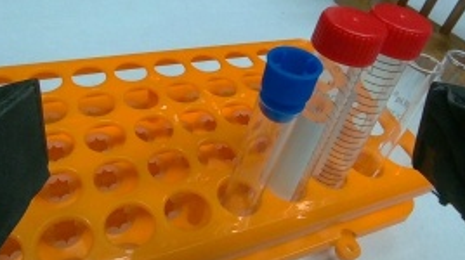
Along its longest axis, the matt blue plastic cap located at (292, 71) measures 0.9 in.
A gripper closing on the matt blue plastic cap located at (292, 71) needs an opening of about 0.6 in.
